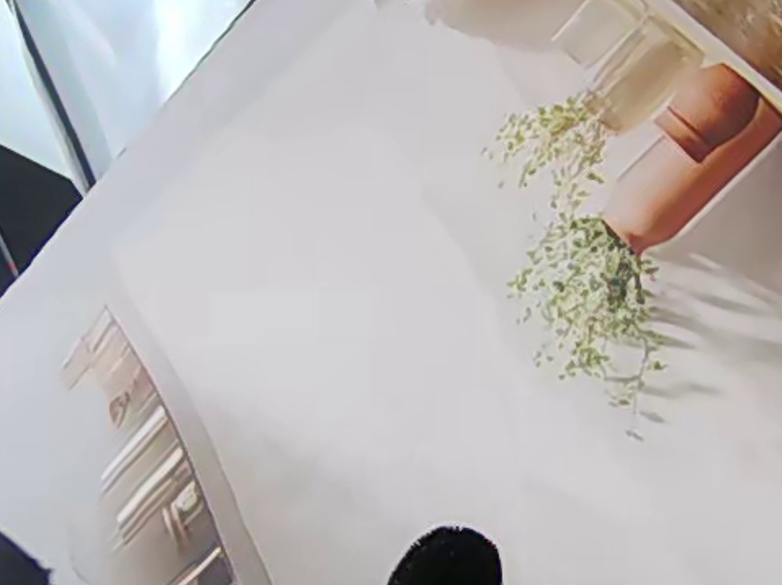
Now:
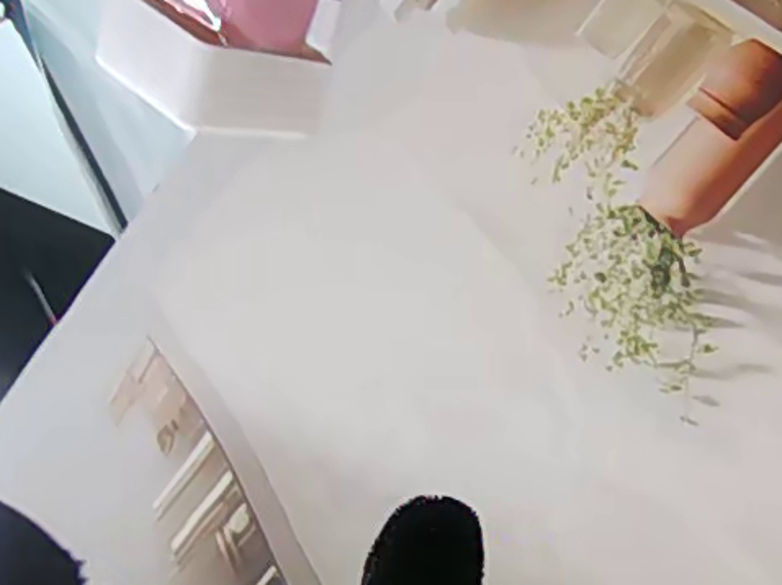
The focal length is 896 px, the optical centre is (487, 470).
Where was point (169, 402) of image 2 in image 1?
[123, 373]
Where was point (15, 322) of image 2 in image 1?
out of view
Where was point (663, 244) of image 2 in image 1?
[621, 259]
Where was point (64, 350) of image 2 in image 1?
[19, 312]
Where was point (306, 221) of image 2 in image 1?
[273, 202]
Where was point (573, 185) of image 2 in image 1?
[539, 192]
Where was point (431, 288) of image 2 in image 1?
[392, 281]
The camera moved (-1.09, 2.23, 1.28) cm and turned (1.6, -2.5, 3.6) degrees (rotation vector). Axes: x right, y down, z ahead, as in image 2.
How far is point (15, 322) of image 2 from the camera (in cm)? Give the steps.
Same point in image 1: out of view, so can't triangulate
Depth ~ 367.8 cm
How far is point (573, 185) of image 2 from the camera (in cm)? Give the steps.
Same point in image 1: (539, 192)
Lens distortion: small
Without the rotation = (539, 192) rotated by (-1.6, 2.5, -3.6) degrees = (561, 214)
Parallax in y = 214 - 185 = 29 px
Pixels from centre = 214 - 470 = -256 px
Depth = (focal length * move down - pixels from centre * move ahead) / parallax = (896 * 2.23 - (-256) * 1.28) / 29 = (1998.08 - (-327.68)) / 29 = 2325.76 / 29 = 80.2 cm
